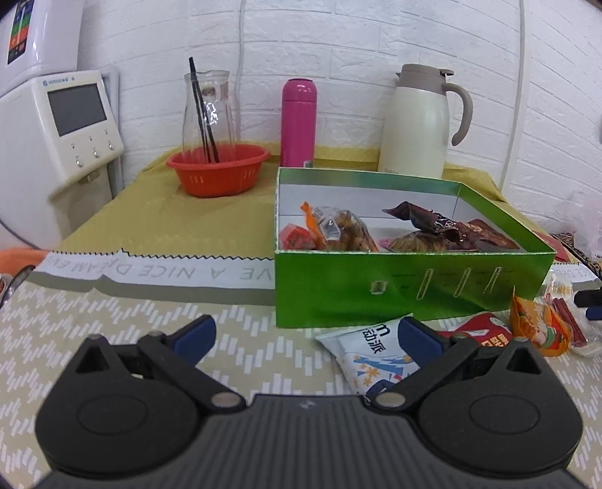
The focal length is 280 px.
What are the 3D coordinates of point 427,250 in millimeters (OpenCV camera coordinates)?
(117, 0, 264)

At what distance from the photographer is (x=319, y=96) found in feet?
1.68

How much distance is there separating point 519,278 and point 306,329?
205mm

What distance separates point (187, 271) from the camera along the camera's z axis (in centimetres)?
26.3

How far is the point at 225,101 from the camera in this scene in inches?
16.01

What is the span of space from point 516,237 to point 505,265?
10.7 cm

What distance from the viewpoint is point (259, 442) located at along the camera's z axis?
0.150 ft

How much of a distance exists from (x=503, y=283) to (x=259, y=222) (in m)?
0.30

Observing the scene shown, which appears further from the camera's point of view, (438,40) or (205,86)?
(438,40)

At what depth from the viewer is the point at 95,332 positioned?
178 mm

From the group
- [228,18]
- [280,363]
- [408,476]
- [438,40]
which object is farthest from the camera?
[438,40]

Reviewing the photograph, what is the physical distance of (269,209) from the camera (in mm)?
402

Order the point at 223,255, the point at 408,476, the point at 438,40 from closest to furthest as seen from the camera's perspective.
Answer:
the point at 408,476, the point at 223,255, the point at 438,40

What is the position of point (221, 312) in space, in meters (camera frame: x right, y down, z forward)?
(-0.073, 0.052, 0.220)

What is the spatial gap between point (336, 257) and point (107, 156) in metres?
0.55

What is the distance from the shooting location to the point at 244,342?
0.20 m

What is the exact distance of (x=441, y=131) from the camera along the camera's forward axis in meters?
0.44

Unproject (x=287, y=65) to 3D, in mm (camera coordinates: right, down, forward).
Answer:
(-46, -370, 473)

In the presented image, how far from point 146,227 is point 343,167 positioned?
1.347 ft

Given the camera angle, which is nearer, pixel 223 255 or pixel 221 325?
pixel 221 325

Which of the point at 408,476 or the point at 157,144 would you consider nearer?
the point at 408,476

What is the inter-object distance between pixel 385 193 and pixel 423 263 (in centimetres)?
21.3

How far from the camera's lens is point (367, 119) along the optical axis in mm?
540
